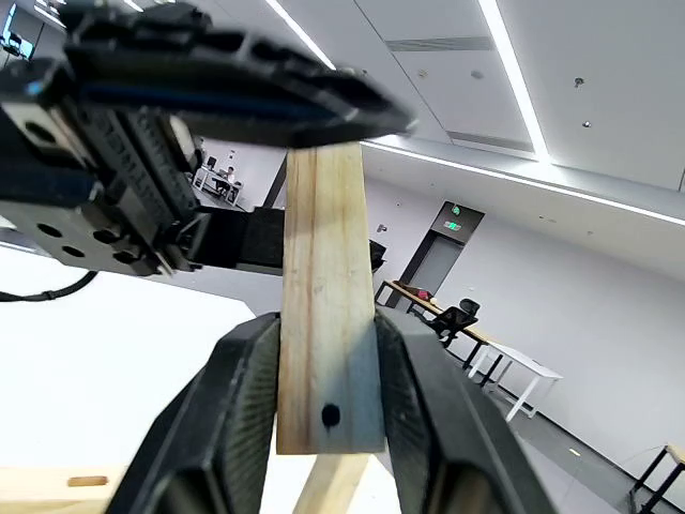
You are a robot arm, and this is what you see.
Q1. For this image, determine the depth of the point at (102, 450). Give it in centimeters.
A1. 32.0 centimeters

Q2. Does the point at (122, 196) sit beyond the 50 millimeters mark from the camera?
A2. yes

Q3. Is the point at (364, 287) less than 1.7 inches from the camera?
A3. no

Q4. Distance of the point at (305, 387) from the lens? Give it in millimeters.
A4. 86 millimeters

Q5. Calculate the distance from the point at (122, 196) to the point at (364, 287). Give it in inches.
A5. 3.4 inches

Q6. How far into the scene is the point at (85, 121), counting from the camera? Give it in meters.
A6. 0.100 meters

